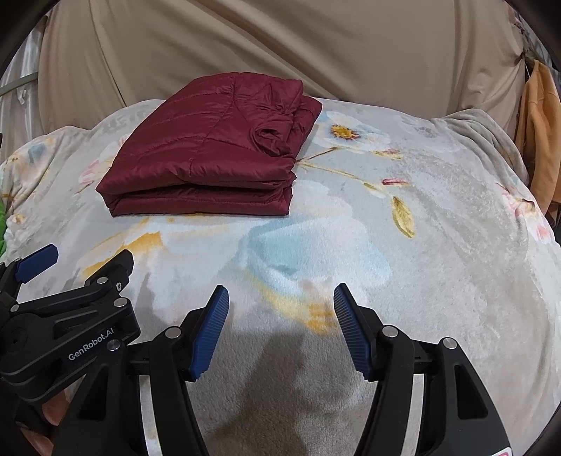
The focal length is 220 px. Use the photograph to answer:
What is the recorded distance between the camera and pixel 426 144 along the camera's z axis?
13.78 inches

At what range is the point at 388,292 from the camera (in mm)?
148

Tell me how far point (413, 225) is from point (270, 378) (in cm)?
20.5

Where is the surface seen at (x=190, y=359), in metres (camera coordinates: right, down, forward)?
(-0.032, 0.044, 0.065)

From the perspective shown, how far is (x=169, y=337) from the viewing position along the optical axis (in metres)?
0.069

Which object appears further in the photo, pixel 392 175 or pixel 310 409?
pixel 392 175

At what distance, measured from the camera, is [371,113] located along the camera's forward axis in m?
0.428

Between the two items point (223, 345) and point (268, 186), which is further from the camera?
point (268, 186)

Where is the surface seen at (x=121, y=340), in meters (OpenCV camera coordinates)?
(-0.062, 0.041, 0.062)

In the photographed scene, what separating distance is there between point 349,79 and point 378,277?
0.511 metres

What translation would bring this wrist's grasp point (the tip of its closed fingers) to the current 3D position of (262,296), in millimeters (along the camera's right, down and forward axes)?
(-13, 5, 20)

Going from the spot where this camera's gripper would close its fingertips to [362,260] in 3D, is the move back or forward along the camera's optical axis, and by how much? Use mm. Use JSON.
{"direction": "forward", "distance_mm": 43}

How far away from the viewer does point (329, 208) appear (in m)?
0.223

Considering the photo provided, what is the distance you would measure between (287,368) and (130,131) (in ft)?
1.904

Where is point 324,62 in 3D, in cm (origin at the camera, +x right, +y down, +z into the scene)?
(10.9, -41.6, 38.8)

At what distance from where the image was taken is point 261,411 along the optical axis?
0.092m

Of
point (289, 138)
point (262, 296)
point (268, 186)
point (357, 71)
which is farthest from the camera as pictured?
point (357, 71)

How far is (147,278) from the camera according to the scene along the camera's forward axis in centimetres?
15.6

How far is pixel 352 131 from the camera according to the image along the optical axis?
35.2 cm

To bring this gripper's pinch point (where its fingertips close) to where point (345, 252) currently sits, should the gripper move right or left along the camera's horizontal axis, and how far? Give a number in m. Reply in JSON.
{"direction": "right", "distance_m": 0.055}

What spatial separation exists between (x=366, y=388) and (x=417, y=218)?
0.631 ft

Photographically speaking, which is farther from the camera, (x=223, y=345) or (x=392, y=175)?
(x=392, y=175)

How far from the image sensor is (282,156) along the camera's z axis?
197 millimetres

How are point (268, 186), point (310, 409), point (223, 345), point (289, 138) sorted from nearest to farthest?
point (310, 409) < point (223, 345) < point (268, 186) < point (289, 138)

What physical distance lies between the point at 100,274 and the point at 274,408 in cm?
12.5

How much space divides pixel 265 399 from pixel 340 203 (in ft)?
0.653

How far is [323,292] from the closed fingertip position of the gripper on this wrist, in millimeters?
38
